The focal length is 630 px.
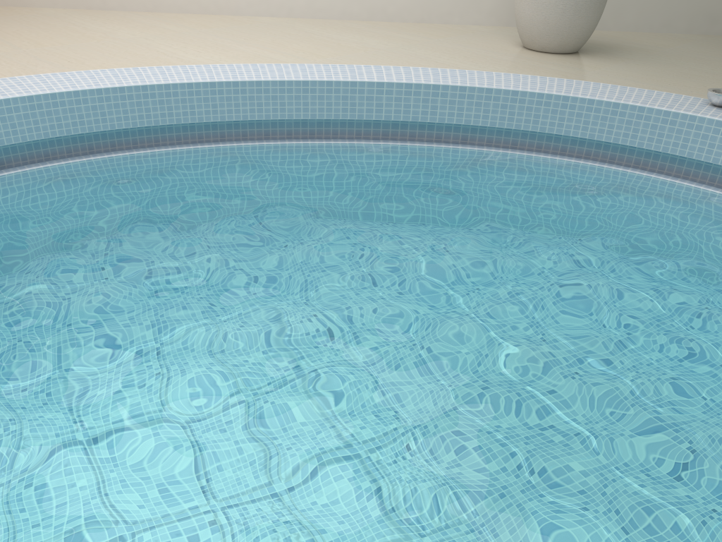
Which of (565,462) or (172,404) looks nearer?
(565,462)

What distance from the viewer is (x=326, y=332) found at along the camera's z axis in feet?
6.16

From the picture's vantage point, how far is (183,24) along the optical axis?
481cm

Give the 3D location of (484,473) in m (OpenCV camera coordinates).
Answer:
(0.28, 0.46, 1.43)

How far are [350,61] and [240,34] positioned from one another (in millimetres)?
1092

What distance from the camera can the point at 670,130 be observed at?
298 cm

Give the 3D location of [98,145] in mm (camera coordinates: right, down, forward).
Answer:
(-1297, -618, 3088)

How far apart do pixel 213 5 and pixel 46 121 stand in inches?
112

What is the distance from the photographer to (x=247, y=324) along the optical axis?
1898 mm

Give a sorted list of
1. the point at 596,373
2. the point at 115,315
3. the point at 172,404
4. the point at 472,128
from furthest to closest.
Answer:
the point at 472,128 > the point at 115,315 > the point at 596,373 > the point at 172,404

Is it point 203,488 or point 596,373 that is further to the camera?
point 596,373

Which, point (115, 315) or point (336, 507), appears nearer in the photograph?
point (336, 507)

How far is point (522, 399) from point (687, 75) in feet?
10.6

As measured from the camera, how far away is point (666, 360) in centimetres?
183

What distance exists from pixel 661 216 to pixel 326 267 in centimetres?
152

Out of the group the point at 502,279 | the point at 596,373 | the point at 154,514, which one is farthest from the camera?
the point at 502,279

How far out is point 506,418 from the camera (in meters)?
1.59

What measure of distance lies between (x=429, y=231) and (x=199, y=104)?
1.40 m

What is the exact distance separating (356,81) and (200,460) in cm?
228

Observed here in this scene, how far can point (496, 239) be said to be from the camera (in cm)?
245

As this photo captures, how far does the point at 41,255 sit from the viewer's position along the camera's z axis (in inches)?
86.7

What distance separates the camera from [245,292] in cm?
205

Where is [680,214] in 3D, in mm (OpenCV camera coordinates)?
(1396, -245, 2730)
